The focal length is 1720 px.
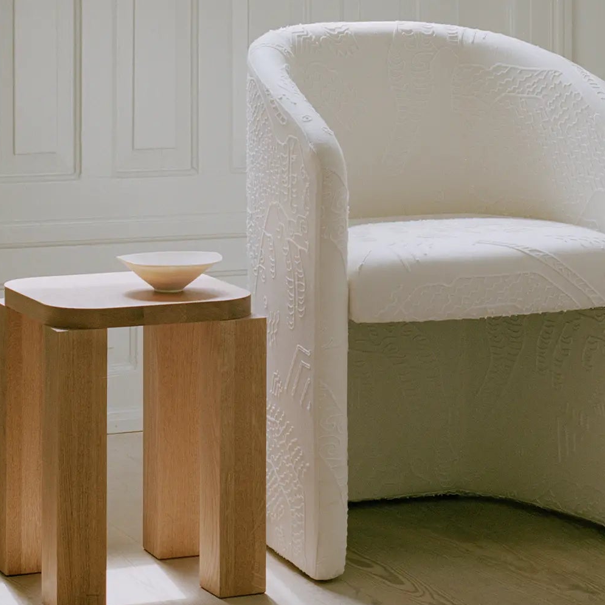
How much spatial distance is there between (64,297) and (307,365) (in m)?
0.34

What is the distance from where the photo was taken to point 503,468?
2.82 metres

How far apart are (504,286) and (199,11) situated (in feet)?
3.66

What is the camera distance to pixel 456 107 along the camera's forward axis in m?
2.80

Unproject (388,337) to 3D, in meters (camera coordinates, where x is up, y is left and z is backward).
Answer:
(-0.06, -0.14, -2.79)

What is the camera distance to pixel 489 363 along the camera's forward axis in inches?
112

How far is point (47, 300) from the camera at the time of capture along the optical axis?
7.44ft

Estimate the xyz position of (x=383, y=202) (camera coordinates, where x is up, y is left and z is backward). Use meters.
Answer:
(0.16, -0.13, -2.77)

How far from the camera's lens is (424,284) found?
2.36 m

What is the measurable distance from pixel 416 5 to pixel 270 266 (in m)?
1.11

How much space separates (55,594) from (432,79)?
41.2 inches

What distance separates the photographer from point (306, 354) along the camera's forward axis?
235cm

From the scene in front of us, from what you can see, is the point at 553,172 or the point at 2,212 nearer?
the point at 553,172

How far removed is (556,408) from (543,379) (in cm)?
5

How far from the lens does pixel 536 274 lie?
2.41 meters

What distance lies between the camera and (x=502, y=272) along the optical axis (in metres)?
2.40

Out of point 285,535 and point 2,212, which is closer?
point 285,535

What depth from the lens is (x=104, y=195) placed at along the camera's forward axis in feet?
10.6

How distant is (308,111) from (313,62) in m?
0.35

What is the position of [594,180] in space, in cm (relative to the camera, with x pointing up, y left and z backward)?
(18, -44, -258)

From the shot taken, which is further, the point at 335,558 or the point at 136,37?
the point at 136,37
